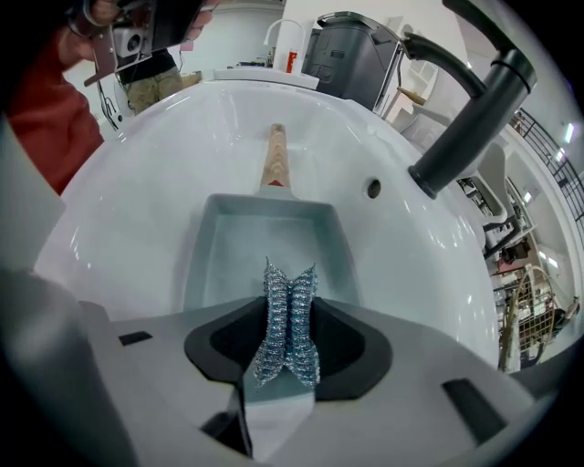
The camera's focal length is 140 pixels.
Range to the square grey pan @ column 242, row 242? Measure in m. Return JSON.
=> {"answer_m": 0.167}
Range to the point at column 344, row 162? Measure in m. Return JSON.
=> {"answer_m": 0.175}
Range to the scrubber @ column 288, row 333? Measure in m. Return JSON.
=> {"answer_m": 0.088}
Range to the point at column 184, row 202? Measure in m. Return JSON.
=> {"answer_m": 0.160}
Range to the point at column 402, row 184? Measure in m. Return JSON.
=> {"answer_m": 0.110}
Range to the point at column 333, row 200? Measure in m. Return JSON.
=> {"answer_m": 0.192}
